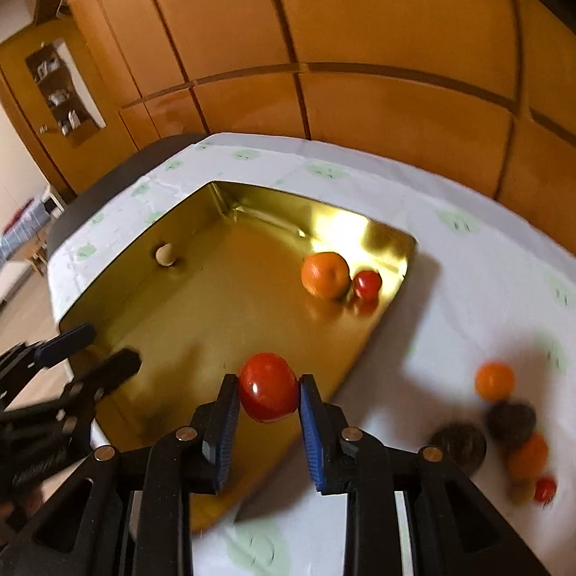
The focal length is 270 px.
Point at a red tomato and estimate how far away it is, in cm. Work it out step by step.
Pixel: (267, 380)
Opposite edges: (256, 354), (278, 419)
Apparent span = √((278 - 256)² + (419 - 354)²) = 69 px
True span ≈ 3.0 cm
Distance from the camera = focal length × true span / apparent span = 270 × 3.0 / 69 = 11.7 cm
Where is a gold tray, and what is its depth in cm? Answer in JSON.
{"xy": [233, 298], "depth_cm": 27.3}
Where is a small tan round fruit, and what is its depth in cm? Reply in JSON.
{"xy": [166, 257], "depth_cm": 31.0}
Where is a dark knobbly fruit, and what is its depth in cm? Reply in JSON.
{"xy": [462, 441], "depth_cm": 13.5}
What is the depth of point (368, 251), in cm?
24.9
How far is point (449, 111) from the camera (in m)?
0.242
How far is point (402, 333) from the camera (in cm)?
21.2
